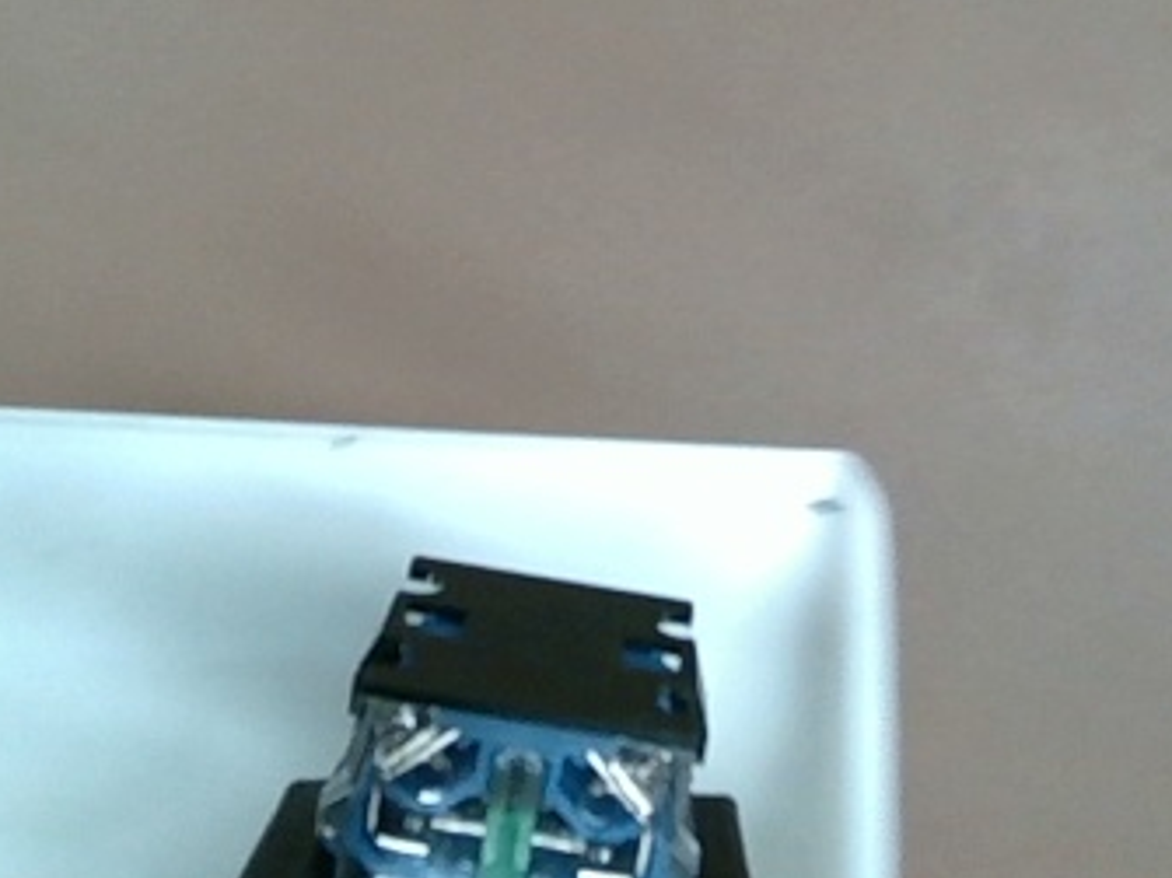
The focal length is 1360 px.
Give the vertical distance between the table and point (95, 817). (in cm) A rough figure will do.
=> About 20 cm
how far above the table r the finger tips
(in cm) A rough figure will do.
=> About 30 cm
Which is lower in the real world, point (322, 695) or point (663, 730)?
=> Point (322, 695)
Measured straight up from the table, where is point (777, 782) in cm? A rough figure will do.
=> About 21 cm
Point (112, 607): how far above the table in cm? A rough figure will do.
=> About 20 cm
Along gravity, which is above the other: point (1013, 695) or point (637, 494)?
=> Point (637, 494)
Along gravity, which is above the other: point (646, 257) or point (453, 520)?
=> Point (453, 520)
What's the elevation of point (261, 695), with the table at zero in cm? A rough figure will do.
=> About 20 cm
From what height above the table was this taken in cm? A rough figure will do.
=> About 47 cm
